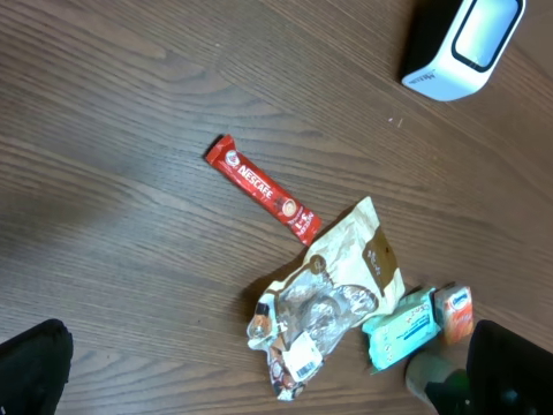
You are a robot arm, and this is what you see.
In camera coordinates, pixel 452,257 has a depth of twenty-two inches.
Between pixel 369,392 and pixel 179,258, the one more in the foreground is pixel 179,258.
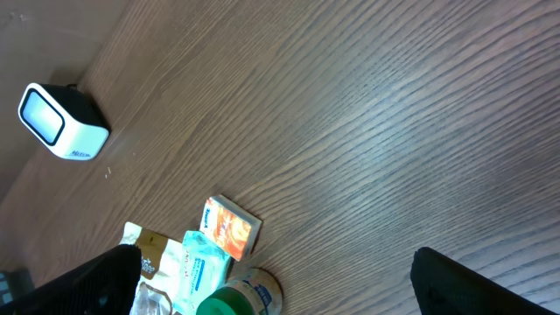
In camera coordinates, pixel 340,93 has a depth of twelve inches.
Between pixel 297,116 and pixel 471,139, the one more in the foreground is pixel 471,139.
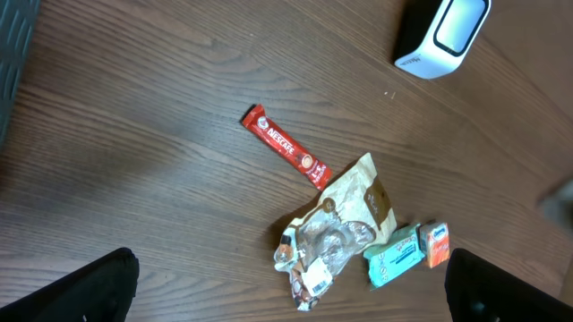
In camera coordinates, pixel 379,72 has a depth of eighteen inches.
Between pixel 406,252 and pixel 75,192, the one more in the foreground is pixel 75,192.
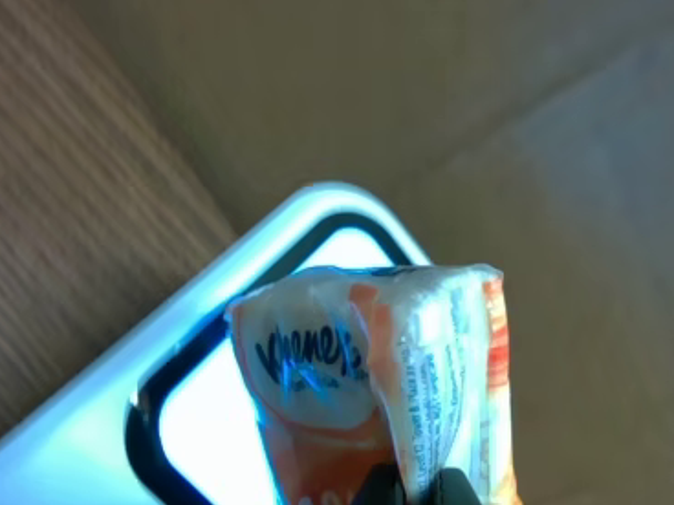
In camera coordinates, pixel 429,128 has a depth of eight inches.
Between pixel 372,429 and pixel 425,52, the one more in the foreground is pixel 372,429.
